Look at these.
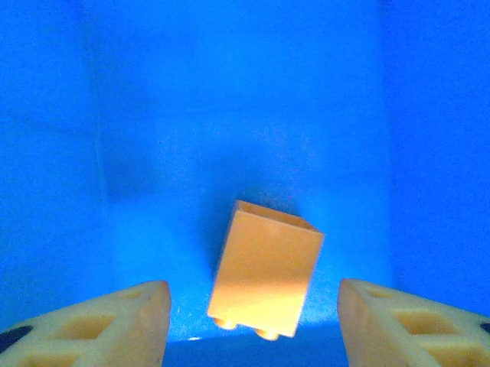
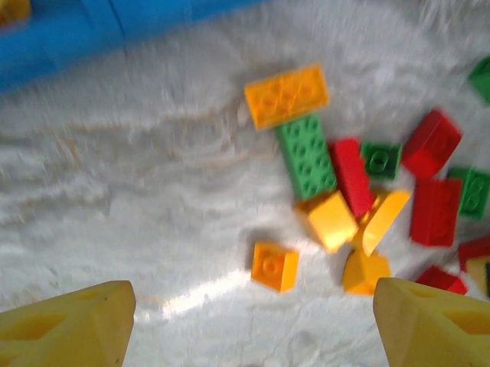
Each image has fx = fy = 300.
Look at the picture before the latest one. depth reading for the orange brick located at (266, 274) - 10 cm
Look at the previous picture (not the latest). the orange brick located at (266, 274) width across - 3 cm
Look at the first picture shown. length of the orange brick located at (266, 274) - 5 cm
